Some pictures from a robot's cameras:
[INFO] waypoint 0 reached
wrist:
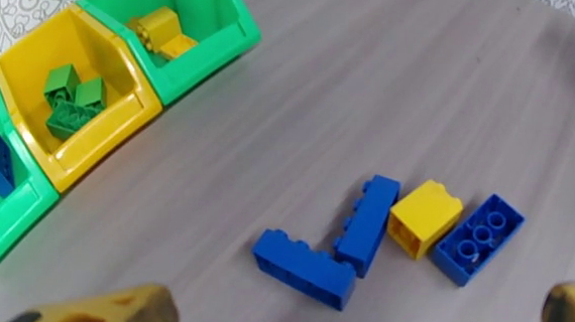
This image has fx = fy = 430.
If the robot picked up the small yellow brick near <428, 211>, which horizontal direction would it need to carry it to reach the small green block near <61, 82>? Left.
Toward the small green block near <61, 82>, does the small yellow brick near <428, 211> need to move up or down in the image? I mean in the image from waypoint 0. Up.
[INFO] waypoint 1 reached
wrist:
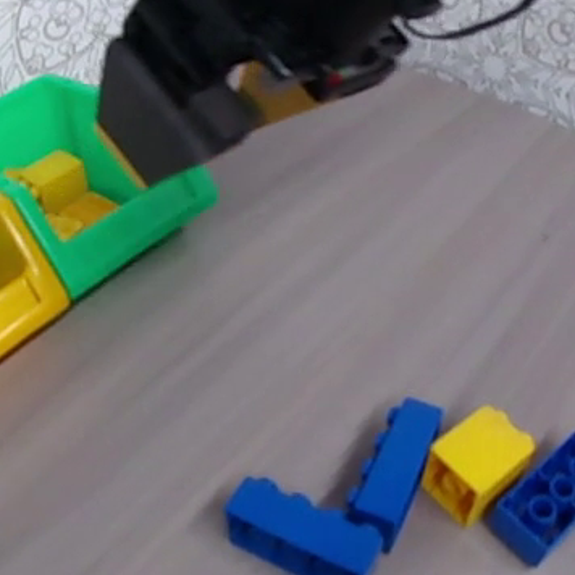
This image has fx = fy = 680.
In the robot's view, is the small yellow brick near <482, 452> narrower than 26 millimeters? No.
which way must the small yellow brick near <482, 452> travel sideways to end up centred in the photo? Left.
